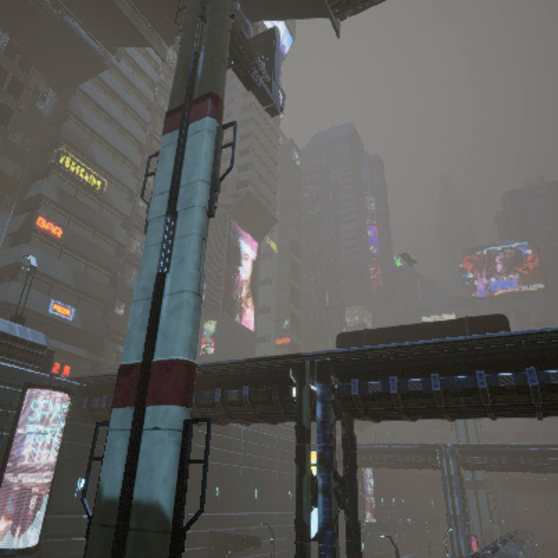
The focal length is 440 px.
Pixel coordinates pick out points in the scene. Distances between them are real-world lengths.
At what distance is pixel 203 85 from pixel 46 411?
16.4 metres

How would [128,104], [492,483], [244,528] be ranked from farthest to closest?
[492,483], [128,104], [244,528]

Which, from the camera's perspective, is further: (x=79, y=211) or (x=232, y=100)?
(x=232, y=100)

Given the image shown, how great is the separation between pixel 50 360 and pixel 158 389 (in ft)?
46.2

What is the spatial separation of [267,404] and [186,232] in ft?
28.5

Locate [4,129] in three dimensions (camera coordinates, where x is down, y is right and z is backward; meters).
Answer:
(-11.59, -21.33, -32.57)

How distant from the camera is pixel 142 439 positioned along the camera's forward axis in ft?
33.4

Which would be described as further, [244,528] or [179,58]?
[244,528]

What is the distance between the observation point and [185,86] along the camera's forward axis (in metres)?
15.4

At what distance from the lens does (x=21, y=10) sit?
30901 millimetres

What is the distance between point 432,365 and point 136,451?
9705 mm

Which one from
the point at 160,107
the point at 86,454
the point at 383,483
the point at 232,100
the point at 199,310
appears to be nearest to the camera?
the point at 199,310

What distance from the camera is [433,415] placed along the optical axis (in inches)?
633

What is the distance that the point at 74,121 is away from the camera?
3755 centimetres

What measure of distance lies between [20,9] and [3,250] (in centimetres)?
1794

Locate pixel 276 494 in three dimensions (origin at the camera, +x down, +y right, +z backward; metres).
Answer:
(18.55, -0.35, -38.93)

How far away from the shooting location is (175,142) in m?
14.3

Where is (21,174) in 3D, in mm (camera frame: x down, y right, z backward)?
(-8697, -21411, -34997)

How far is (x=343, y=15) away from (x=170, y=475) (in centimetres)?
2335

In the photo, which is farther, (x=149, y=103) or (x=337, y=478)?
(x=149, y=103)

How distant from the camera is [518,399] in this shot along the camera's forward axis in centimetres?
1407

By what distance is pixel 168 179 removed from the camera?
1366 cm

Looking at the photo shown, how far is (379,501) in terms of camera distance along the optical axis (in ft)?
210
